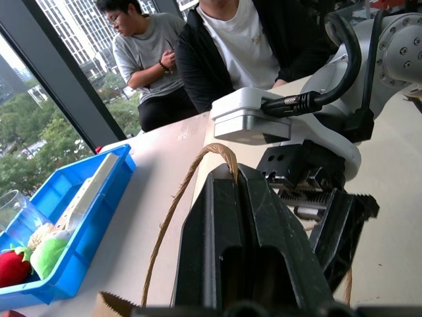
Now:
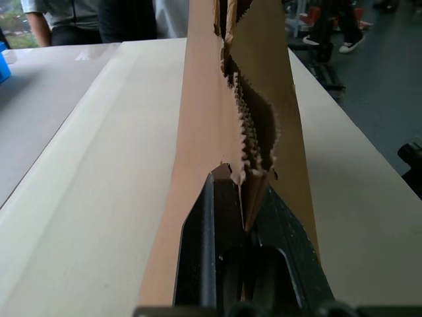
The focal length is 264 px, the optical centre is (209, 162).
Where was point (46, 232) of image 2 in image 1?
out of view
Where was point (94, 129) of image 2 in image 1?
hidden
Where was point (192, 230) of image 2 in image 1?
on the gripper
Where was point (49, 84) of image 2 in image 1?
[166, 170]
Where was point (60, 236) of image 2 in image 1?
out of view
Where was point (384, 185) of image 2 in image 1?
out of view
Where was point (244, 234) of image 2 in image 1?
on the gripper
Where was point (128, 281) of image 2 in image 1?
out of view
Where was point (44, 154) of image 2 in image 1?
hidden
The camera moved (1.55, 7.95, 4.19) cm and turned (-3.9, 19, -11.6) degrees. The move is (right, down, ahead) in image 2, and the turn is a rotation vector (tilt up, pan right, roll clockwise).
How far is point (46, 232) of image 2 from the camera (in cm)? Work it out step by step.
Same point in image 1: out of view, so can't triangulate
Estimated depth ≈ 21.5 cm
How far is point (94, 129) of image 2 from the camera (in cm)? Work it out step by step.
Same point in image 1: hidden, so can't triangulate
Estimated depth ≈ 32.7 cm
